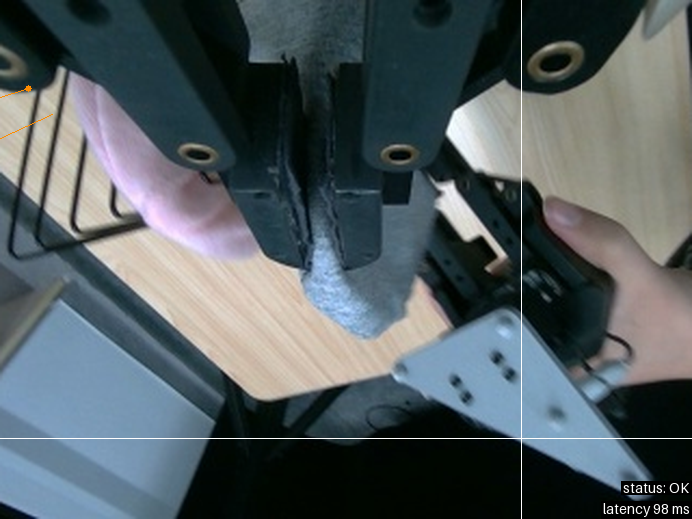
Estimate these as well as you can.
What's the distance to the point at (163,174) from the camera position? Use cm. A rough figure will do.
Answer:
22 cm
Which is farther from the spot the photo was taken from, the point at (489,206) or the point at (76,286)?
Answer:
the point at (76,286)
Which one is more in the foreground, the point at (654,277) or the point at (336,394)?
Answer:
the point at (654,277)
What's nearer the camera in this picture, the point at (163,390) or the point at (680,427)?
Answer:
the point at (680,427)
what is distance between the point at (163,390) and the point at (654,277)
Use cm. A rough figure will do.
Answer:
173 cm
